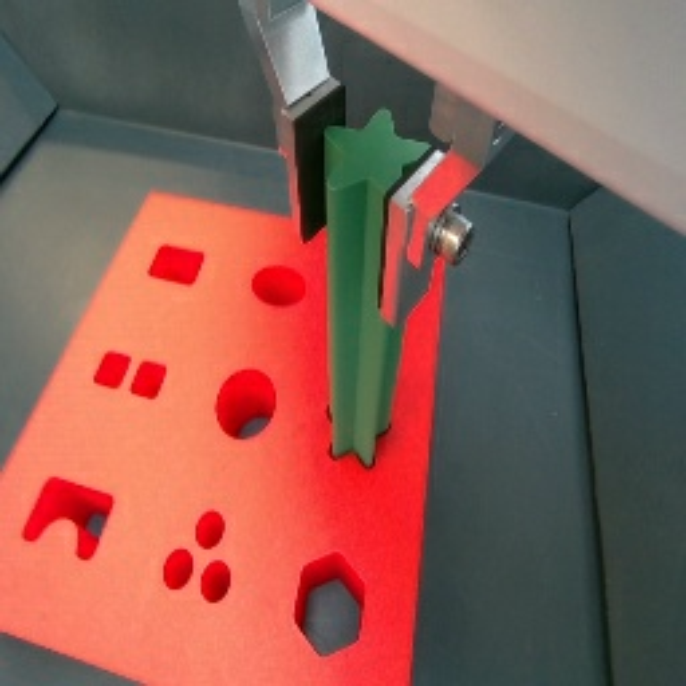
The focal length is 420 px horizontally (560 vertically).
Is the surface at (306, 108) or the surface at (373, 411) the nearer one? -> surface at (306, 108)
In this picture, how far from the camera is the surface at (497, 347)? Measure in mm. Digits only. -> 328
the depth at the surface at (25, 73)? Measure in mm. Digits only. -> 434
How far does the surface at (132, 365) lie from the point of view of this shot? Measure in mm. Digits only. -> 260
